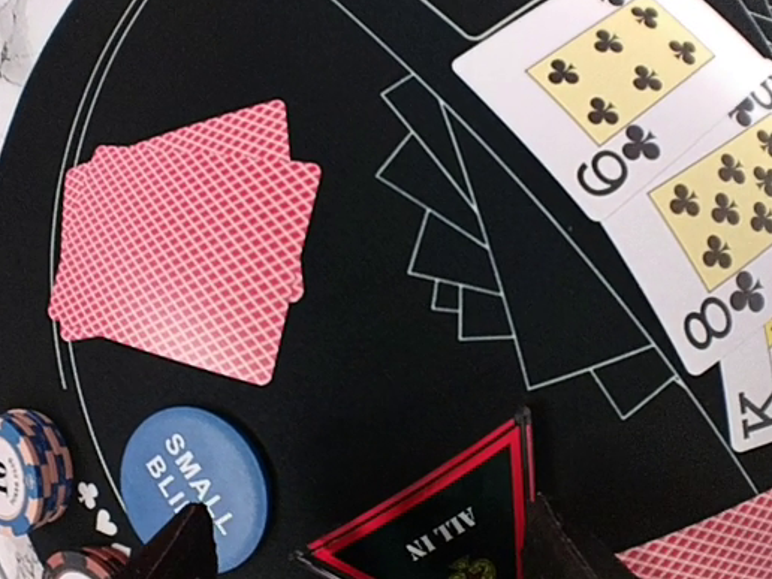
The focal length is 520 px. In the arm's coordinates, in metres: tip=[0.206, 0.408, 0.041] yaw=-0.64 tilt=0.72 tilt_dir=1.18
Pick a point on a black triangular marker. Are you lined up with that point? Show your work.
Black triangular marker: pixel (434, 554)
Spot straight below the gripper: (391, 506)
Offset right in the image: about 0.010 m
Offset up in the image: about -0.012 m
Image right, in the arm's axes = (cos(yaw), sin(yaw)) = (cos(-0.64), sin(-0.64)) = (0.802, -0.597)
Image up, in the arm's axes = (-sin(yaw), cos(yaw)) = (0.597, 0.802)
Move = offset right * image right + offset up * image up = 0.010 * (0.802, -0.597) + (-0.012) * (0.597, 0.802) = (0.001, -0.016) m
New position = tip + move = (0.206, 0.408) + (0.001, -0.016) = (0.207, 0.392) m
Length of the move = sqrt(0.001^2 + (-0.016)^2) = 0.016 m
Lined up (within 0.02 m)? 0.016 < 0.02, so yes
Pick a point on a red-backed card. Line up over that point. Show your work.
Red-backed card: pixel (768, 566)
Spot straight below the gripper: (391, 506)
Offset right in the image: about 0.104 m
Offset up in the image: about -0.029 m
Image right, in the arm's axes = (cos(yaw), sin(yaw)) = (cos(-0.64), sin(-0.64)) = (0.802, -0.597)
Image up, in the arm's axes = (-sin(yaw), cos(yaw)) = (0.597, 0.802)
Move = offset right * image right + offset up * image up = 0.104 * (0.802, -0.597) + (-0.029) * (0.597, 0.802) = (0.066, -0.085) m
New position = tip + move = (0.206, 0.408) + (0.066, -0.085) = (0.272, 0.323) m
Length of the move = sqrt(0.066^2 + (-0.085)^2) = 0.108 m
Lined up to begin with (within 0.02 m)? 0.108 >= 0.02, so no
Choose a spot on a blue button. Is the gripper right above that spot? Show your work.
Blue button: pixel (186, 457)
Spot straight below the gripper: (391, 506)
Offset right in the image: about -0.056 m
Offset up in the image: about 0.010 m
Image right, in the arm's axes = (cos(yaw), sin(yaw)) = (cos(-0.64), sin(-0.64)) = (0.802, -0.597)
Image up, in the arm's axes = (-sin(yaw), cos(yaw)) = (0.597, 0.802)
Move = offset right * image right + offset up * image up = -0.056 * (0.802, -0.597) + 0.010 * (0.597, 0.802) = (-0.039, 0.041) m
New position = tip + move = (0.206, 0.408) + (-0.039, 0.041) = (0.167, 0.449) m
Length of the move = sqrt((-0.039)^2 + 0.041^2) = 0.057 m
Lined up (within 0.02 m)? 0.057 >= 0.02, so no
